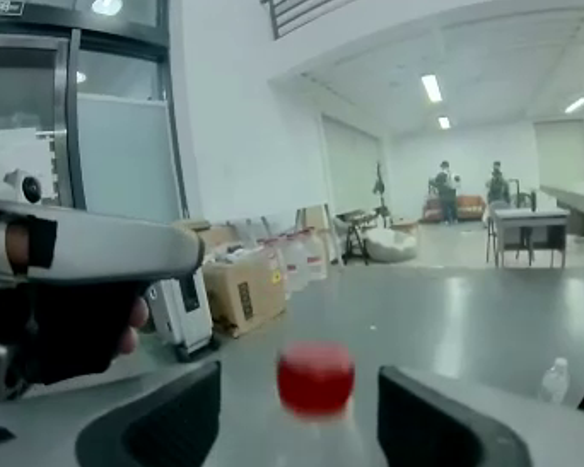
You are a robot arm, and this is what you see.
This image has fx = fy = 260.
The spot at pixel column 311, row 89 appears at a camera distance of 3.811 meters.
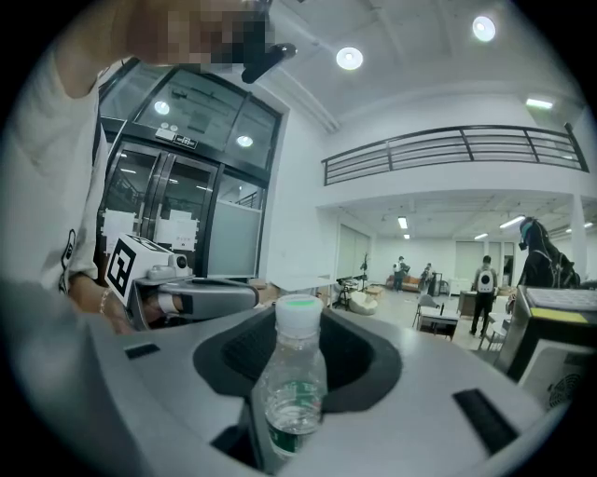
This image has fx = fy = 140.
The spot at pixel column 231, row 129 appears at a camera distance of 2.059 meters.
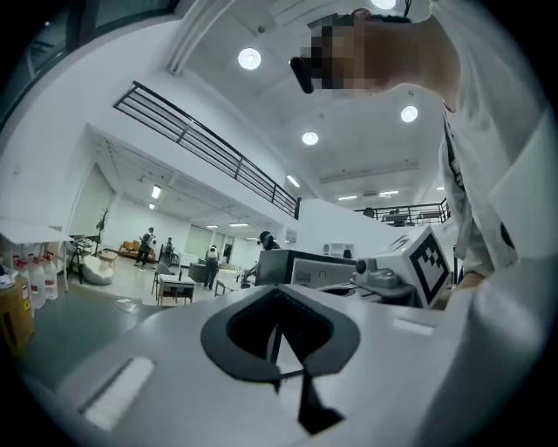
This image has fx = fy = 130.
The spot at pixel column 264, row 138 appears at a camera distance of 4.231 meters.
